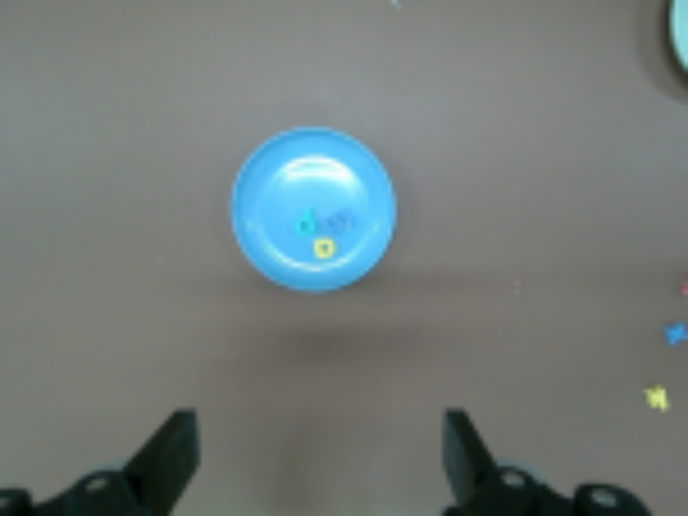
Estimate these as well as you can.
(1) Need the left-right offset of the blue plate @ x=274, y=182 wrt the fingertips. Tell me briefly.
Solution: Just about 0.079 m left.
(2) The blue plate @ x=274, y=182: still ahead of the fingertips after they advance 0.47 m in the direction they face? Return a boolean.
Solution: false
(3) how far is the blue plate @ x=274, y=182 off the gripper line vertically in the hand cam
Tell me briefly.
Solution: Roughly 0.130 m up.
